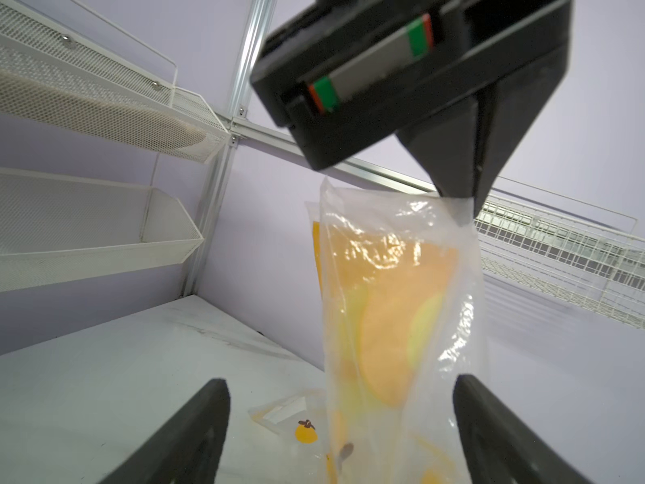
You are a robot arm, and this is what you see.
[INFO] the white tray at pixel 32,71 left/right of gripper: left
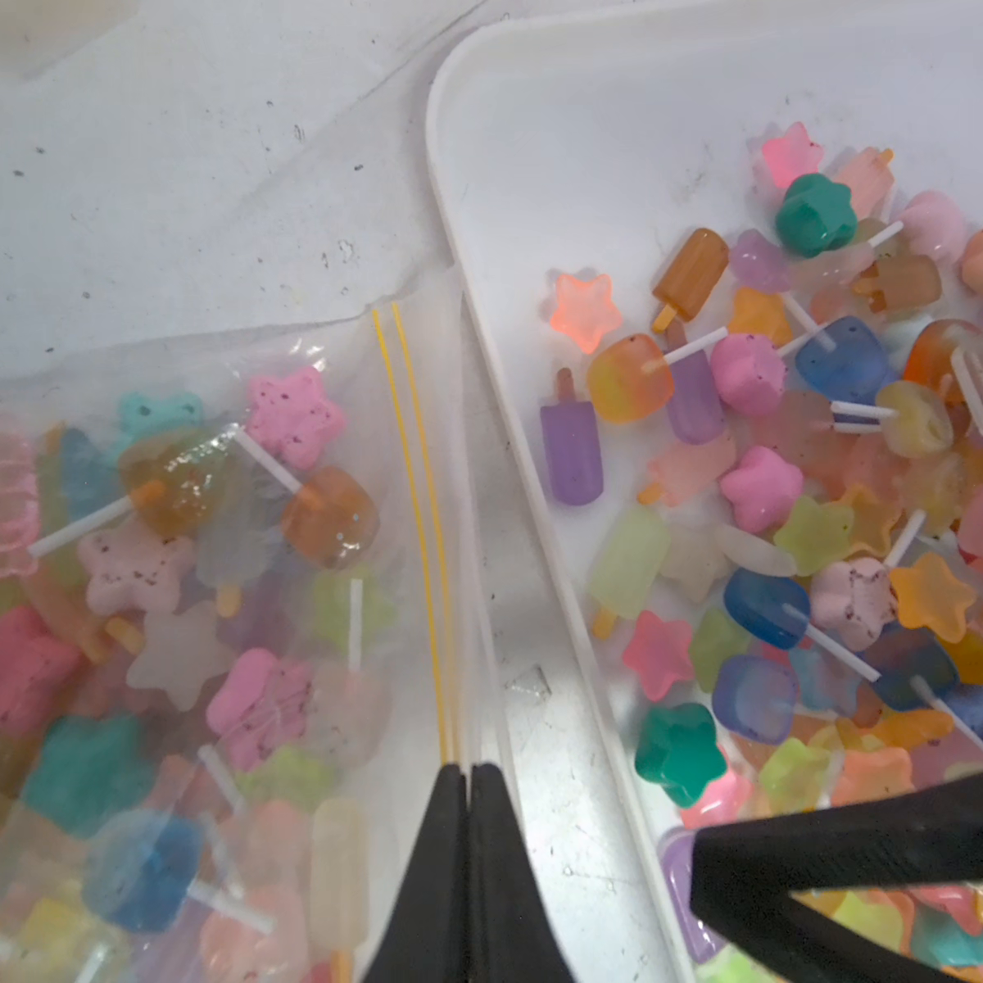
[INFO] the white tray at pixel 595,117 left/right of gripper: right
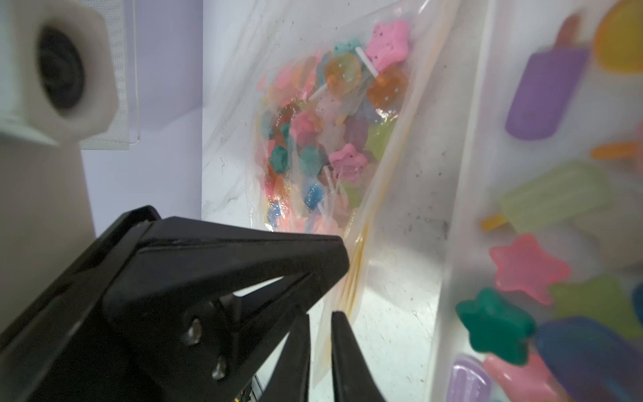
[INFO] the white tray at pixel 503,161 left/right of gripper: right
